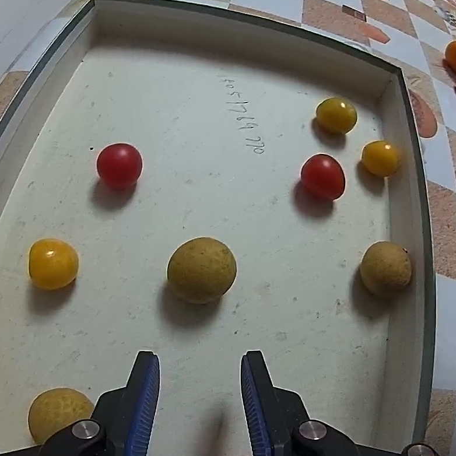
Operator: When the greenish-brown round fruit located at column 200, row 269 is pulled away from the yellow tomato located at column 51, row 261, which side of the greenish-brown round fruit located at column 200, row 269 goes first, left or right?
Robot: Right.
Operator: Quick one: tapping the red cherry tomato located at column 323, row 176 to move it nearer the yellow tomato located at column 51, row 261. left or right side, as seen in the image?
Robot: Right.
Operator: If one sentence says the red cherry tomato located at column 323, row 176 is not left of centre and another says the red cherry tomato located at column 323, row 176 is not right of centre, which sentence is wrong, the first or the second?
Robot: The second.
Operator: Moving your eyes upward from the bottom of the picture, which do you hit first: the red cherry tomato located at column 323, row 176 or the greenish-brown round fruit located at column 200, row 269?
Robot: The greenish-brown round fruit.
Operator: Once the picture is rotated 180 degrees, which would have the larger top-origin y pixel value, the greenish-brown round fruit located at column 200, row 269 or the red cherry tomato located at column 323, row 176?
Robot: The red cherry tomato.
